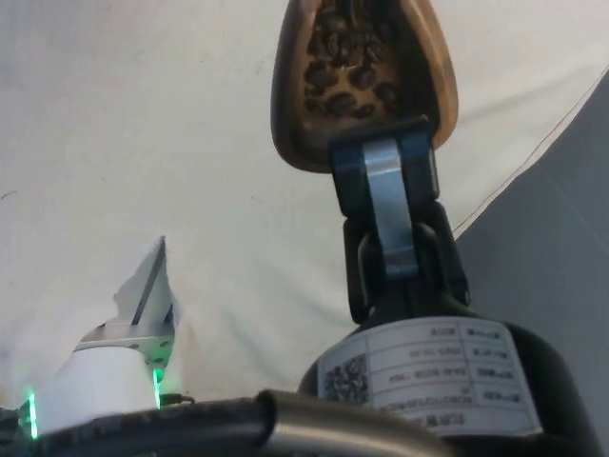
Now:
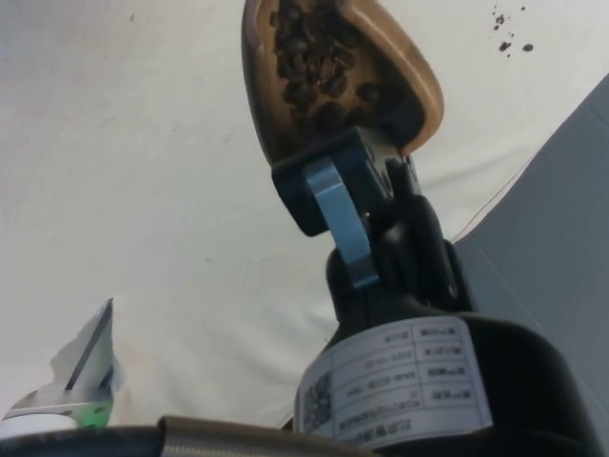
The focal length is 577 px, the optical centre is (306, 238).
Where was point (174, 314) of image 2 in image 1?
[226, 252]
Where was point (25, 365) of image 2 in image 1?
[90, 299]
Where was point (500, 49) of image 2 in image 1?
out of view
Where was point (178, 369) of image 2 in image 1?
[236, 307]
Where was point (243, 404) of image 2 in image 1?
[303, 342]
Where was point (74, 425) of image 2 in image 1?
[143, 358]
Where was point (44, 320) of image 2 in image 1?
[102, 257]
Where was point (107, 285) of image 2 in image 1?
[157, 222]
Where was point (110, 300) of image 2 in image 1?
[163, 237]
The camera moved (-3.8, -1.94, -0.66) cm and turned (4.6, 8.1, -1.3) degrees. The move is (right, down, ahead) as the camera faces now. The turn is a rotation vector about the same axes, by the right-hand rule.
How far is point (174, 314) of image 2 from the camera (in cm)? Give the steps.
In image 1: (226, 252)
Lens distortion: small
Without the rotation = (226, 252) rotated by (-4.6, -8.1, 1.3) degrees = (139, 297)
Shift in x = 139 − 174 = -35 px
Pixels from centre = 139 − 306 = -167 px
Depth = (focal length × move right − pixels from centre × move ahead) / shift = (577 × (-3.8) − (-167) × (-0.66)) / (-35) = (-2192.6 − 110.22) / (-35) = -2302.82 / (-35) = 65.8 cm
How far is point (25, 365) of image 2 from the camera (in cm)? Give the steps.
In image 1: (90, 299)
Lens distortion: small
Without the rotation = (90, 299) rotated by (-4.6, -8.1, 1.3) degrees = (-14, 346)
Shift in x = -14 − 25 = -39 px
Pixels from centre = -14 − 306 = -320 px
Depth = (focal length × move right − pixels from centre × move ahead) / shift = (577 × (-3.8) − (-320) × (-0.66)) / (-39) = (-2192.6 − 211.2) / (-39) = -2403.8 / (-39) = 61.6 cm
